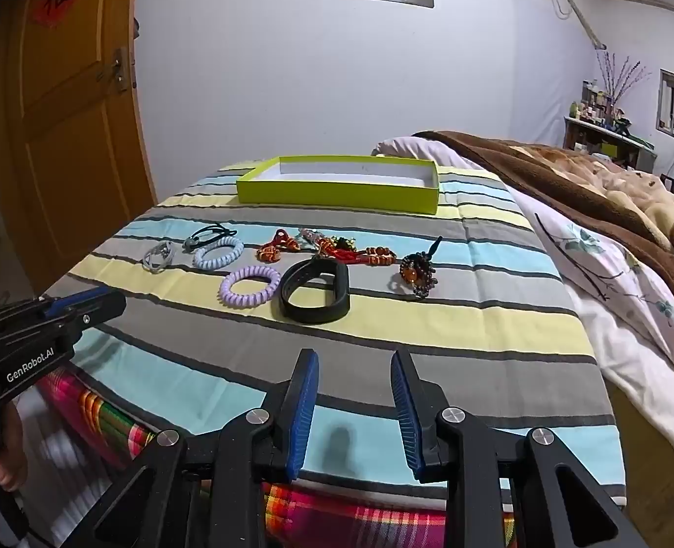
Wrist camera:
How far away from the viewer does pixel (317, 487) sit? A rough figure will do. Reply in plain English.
Roughly 11 centimeters.
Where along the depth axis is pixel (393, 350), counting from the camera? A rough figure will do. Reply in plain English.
It's about 19 centimeters away.
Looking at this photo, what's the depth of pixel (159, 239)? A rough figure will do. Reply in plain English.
It's 35 centimeters away.
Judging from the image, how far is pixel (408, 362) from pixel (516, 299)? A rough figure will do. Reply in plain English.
17 centimeters
